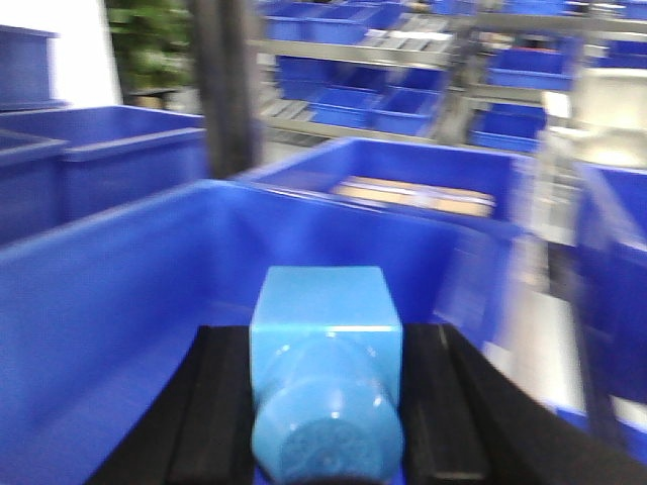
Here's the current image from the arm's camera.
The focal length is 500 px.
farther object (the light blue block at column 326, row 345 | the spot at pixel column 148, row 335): spot at pixel column 148, row 335
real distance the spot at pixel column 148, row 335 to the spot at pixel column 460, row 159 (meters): 0.636
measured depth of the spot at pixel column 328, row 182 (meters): 0.858
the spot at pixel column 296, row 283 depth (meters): 0.117
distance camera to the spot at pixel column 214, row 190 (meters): 0.566
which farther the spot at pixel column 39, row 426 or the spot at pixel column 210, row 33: spot at pixel column 210, row 33
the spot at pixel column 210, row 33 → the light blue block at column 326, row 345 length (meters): 0.810
